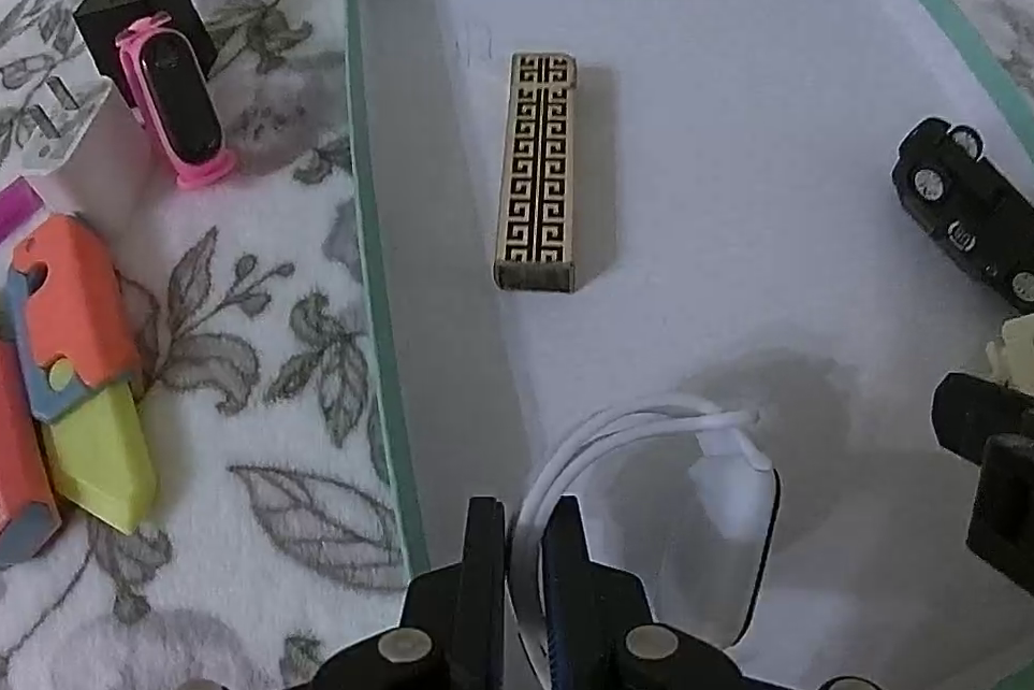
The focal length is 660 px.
Turning the picture a quarter turn clockwise, is the black toy car then above or below the white charger?
=> Below.
If a cloth were dragged sideways across the view toward the right, which would be the final one it met, the white charger or the black toy car?
=> The black toy car.
